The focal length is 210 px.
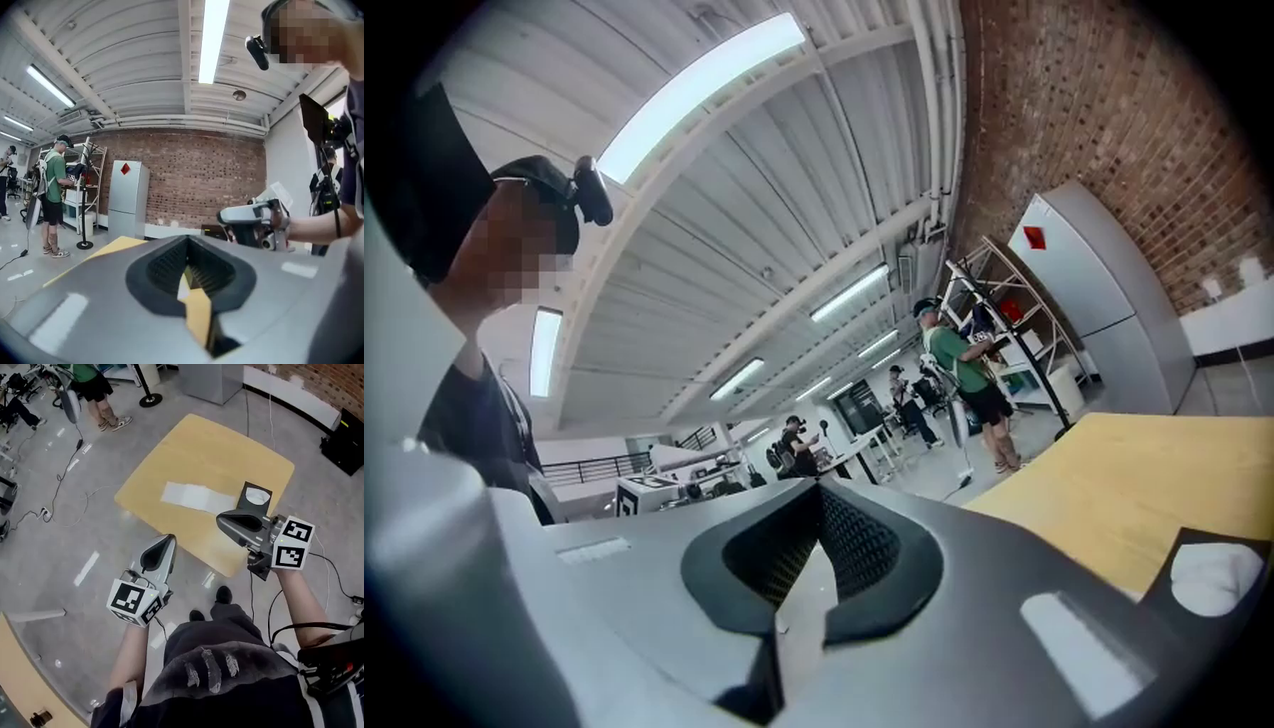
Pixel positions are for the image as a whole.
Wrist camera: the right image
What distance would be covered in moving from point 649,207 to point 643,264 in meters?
0.672

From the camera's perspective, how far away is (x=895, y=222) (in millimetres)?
2254

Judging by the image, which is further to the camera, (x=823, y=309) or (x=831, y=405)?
(x=831, y=405)

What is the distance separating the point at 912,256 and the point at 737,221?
2456 mm

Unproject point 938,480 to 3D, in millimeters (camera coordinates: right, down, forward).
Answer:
(1411, 1281, 2205)

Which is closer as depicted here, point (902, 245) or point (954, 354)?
point (954, 354)

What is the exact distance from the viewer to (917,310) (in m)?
1.765

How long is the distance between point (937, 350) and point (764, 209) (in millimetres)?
1872

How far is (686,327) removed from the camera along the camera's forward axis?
2287mm

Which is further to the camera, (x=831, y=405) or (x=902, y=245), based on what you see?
(x=831, y=405)

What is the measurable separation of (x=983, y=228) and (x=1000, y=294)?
34.46 inches

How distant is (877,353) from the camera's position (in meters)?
5.318

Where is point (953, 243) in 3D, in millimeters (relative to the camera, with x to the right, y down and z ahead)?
(1982, -1904, 2625)

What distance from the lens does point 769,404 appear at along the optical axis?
16.686ft

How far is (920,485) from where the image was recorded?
2359mm

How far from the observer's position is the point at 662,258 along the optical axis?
146.0 centimetres

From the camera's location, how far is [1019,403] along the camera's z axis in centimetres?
226.4

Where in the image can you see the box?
(1215, 577)
